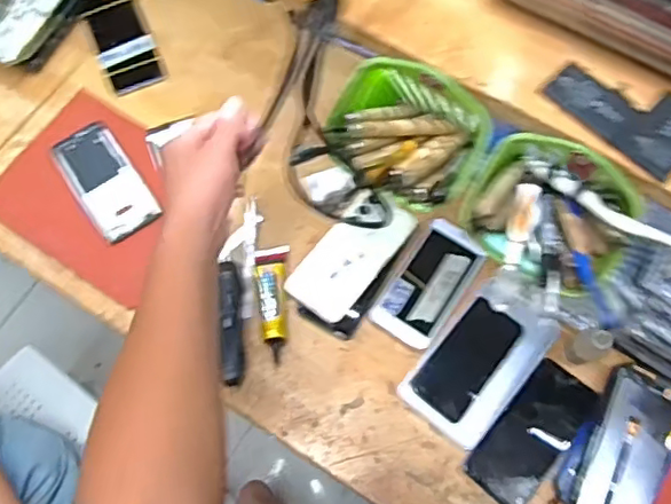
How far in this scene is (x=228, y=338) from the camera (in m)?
0.739

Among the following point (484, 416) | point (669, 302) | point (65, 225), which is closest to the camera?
point (669, 302)

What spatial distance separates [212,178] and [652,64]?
12.75 inches

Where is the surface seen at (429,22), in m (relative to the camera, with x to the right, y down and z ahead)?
(0.064, -0.155, 0.455)

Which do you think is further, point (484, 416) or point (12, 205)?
point (12, 205)

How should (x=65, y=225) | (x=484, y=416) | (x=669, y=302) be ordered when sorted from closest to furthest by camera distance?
1. (x=669, y=302)
2. (x=484, y=416)
3. (x=65, y=225)

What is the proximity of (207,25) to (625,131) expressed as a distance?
65.4cm

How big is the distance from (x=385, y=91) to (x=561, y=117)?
0.163 metres

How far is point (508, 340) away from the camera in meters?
0.778

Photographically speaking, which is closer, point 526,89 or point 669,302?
point 526,89

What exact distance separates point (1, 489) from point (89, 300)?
247 mm

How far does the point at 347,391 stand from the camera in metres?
0.755

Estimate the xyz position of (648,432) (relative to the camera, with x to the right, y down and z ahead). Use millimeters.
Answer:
(335, 193, 721)

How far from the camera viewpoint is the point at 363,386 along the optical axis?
75.8cm

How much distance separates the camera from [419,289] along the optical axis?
788 millimetres

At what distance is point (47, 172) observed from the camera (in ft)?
2.740

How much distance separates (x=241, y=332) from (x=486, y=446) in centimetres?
29.7

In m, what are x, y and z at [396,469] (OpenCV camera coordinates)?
(0.066, 0.233, 0.725)

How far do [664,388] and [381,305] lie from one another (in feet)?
1.067

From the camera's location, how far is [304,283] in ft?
2.580

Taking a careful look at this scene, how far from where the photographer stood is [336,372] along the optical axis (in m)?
0.761

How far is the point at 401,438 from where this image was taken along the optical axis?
0.730 meters
